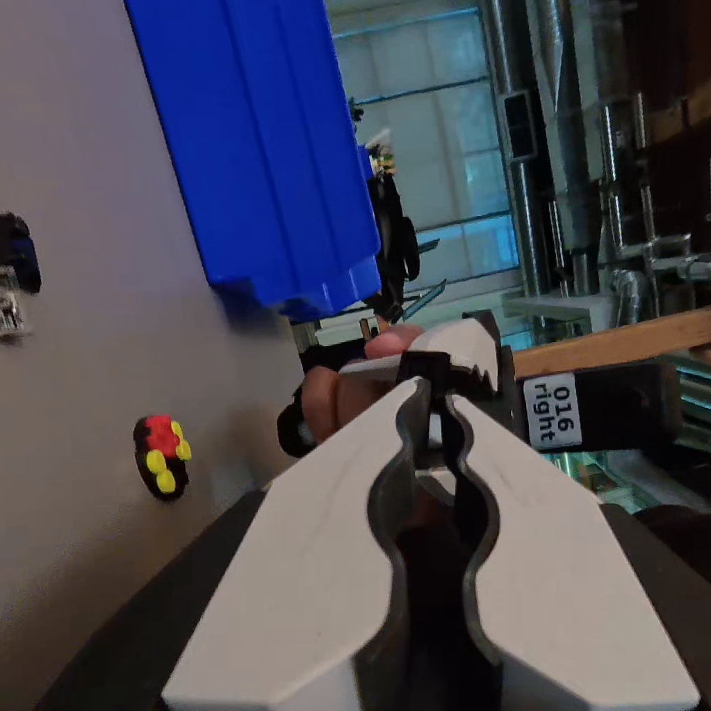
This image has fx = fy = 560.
The spot at (518, 365) is how far from the camera?
A. 2882 mm
B. 4426 mm
A
distance from the spot at (76, 181) to the spot at (666, 513)?
A. 1086 mm
B. 636 mm
C. 218 mm
D. 372 mm
D
Please tell me the depth of the spot at (76, 181) as seen from the camera.
A. 152 mm
B. 226 mm
C. 338 mm
B
Distance of the spot at (308, 344) relative to the spot at (612, 572)?
A. 5017 mm
B. 2720 mm
A
How far does the spot at (288, 30) sit from the spot at (294, 3)?
13 mm
